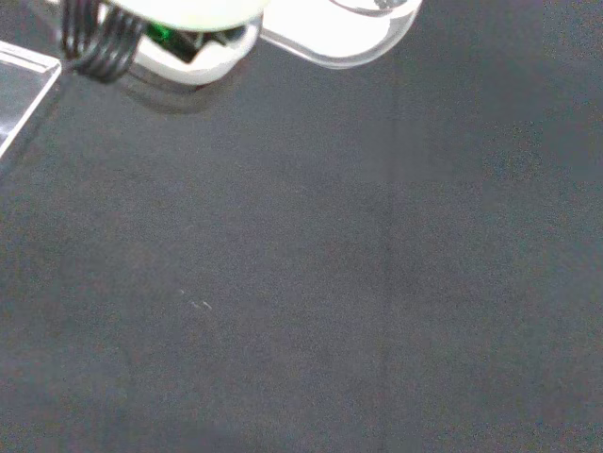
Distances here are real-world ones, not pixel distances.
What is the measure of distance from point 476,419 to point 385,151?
0.191 metres

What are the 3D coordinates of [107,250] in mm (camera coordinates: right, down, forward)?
(-101, 12, 299)

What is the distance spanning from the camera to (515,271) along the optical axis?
0.375m

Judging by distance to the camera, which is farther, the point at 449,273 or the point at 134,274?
the point at 449,273

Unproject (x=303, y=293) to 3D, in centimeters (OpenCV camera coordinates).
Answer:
(0.0, 3.6, 31.8)

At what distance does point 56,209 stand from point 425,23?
0.378m

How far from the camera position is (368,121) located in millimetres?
424

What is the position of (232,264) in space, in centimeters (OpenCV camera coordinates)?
(-3.9, 2.0, 31.5)

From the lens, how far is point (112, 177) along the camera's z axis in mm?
327

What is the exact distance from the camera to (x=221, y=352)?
28.3 cm

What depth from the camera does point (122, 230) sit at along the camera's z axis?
308 mm

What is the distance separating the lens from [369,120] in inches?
16.75

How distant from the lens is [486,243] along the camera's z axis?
1.256 feet

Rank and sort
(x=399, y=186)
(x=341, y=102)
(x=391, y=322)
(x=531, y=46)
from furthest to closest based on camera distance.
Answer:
(x=531, y=46) > (x=341, y=102) > (x=399, y=186) > (x=391, y=322)

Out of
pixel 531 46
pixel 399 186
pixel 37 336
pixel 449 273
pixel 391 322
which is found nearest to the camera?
pixel 37 336

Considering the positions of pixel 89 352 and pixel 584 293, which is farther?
pixel 584 293

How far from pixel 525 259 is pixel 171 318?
0.236m

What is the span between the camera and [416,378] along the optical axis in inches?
12.06

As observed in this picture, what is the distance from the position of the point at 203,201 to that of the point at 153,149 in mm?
47

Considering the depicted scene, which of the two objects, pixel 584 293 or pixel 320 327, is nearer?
pixel 320 327

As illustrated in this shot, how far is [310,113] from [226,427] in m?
0.231

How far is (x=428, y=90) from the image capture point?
18.52 inches

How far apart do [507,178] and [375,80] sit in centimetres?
12.7
